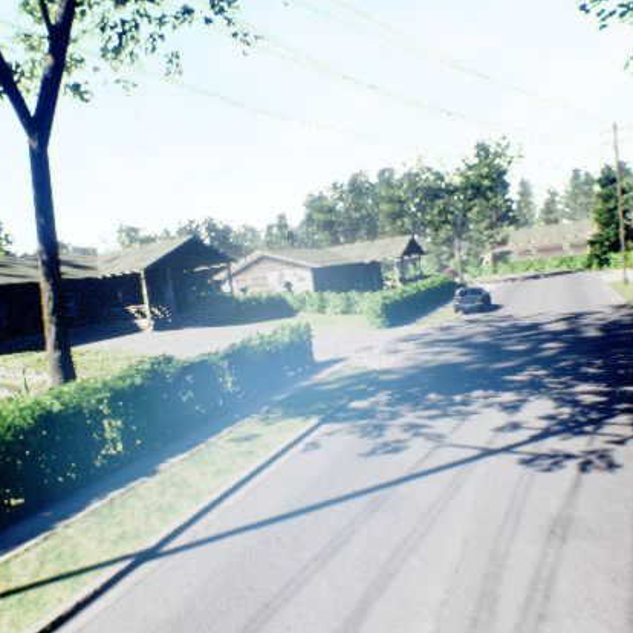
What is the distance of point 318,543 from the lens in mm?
7339

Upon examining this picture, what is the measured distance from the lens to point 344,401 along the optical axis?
1470cm

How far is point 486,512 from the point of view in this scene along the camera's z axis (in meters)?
7.78

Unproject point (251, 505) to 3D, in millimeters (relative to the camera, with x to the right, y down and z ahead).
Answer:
(-1203, 3430, 8799)

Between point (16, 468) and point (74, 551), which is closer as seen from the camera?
point (74, 551)

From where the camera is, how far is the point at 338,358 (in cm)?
2229

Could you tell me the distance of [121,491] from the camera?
969 cm

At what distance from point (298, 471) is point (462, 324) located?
20.4m

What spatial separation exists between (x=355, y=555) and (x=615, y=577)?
3124 mm

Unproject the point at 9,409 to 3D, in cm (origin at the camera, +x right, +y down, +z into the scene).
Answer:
(-626, 189, 952)

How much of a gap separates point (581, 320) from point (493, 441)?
17.4 meters

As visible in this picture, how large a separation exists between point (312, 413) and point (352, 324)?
19.0 m

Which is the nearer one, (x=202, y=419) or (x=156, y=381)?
(x=156, y=381)

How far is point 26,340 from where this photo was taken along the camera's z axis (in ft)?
97.7

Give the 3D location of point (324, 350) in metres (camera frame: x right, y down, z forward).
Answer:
(0.34, 1.73, 24.42)

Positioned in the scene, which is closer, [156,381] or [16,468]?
[16,468]

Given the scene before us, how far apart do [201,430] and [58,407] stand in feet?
13.9

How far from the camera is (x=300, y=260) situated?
45.0 metres

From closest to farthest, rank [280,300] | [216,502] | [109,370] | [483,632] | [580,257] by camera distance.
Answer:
[483,632], [216,502], [109,370], [280,300], [580,257]

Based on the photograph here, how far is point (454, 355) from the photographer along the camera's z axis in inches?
789

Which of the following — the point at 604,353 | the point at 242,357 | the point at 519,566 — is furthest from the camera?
the point at 604,353

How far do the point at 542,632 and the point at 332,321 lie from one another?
2877 centimetres

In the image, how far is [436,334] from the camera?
26.1 meters
